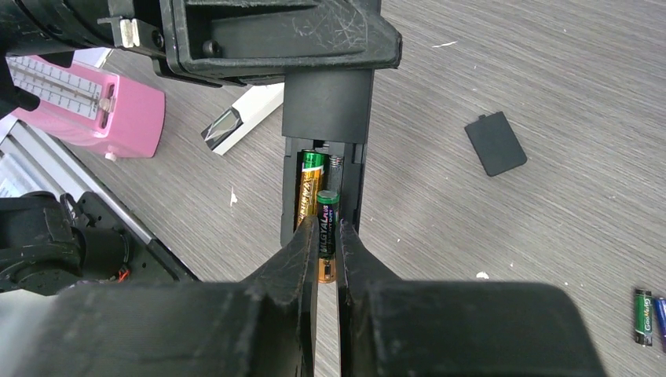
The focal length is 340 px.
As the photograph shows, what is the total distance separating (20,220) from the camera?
12.12 inches

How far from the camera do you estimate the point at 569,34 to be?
0.329 m

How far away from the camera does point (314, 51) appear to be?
133 millimetres

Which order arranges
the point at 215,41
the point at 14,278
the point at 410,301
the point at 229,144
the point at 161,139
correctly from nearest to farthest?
the point at 410,301 → the point at 215,41 → the point at 14,278 → the point at 229,144 → the point at 161,139

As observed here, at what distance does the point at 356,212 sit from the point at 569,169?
0.846 feet

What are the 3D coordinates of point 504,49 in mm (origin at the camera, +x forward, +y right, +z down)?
(345, 174, -143)

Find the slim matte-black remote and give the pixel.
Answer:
(327, 106)

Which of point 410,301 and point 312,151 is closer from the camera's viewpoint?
point 410,301

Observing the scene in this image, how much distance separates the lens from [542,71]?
33.1 cm

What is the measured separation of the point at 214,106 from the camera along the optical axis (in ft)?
1.426

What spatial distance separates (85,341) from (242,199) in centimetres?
37.7

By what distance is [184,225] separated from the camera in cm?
41.4

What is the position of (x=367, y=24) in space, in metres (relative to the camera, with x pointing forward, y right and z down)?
(0.129, 0.013, -0.063)

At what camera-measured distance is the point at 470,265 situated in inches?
12.47

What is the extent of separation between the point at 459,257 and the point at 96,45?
1.024ft

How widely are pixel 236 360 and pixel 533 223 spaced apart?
337 millimetres

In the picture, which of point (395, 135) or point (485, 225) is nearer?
point (485, 225)

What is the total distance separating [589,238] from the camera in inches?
11.58
